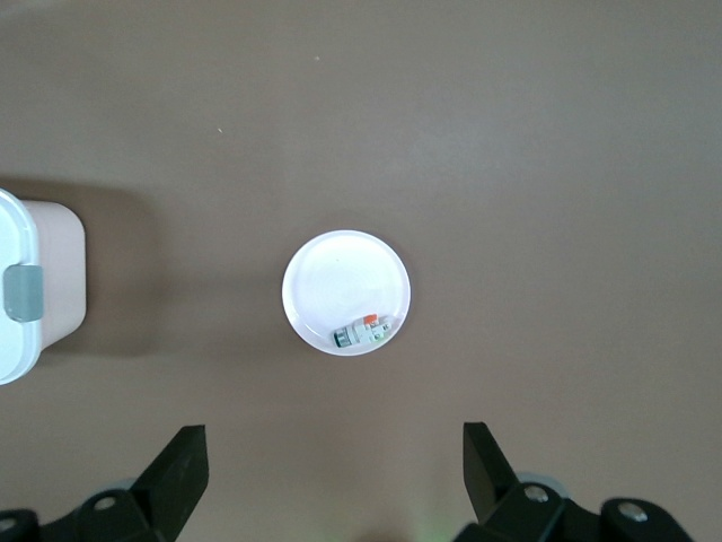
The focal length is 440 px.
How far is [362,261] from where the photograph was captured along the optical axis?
2.084 ft

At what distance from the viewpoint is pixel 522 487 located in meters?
0.108

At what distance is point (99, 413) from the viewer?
68.2cm

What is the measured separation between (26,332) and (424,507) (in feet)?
2.017

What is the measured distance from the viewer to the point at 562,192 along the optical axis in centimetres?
62.1

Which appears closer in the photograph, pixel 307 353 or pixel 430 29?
pixel 430 29

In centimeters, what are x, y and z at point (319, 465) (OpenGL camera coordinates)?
(-7.0, -30.7, -69.3)

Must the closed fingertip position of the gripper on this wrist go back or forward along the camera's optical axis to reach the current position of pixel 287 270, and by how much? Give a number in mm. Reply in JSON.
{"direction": "forward", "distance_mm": 457}

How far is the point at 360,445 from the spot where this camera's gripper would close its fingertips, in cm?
56.4

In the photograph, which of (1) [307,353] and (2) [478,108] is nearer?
(2) [478,108]

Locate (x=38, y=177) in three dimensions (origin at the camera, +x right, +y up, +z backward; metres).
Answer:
(-0.469, 0.137, -0.624)

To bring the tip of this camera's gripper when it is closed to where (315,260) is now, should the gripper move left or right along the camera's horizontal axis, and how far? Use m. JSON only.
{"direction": "left", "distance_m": 0.059}

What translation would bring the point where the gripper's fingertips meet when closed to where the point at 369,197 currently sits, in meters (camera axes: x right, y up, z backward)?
(0.019, 0.168, -0.461)

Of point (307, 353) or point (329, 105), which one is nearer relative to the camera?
point (329, 105)

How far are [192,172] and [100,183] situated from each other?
13.5 cm

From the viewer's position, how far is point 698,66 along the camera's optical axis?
0.592 metres

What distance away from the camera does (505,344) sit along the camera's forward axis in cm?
65.8

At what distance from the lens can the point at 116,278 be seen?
0.647 m

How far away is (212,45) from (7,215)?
33.1 centimetres

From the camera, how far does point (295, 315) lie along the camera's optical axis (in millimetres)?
640

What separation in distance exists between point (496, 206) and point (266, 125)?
34.5 centimetres

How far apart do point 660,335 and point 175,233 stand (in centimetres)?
73.9

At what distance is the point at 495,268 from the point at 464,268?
4.6 cm

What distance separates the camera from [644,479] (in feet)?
2.268

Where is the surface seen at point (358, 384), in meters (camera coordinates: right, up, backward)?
(-0.008, -0.171, -0.671)
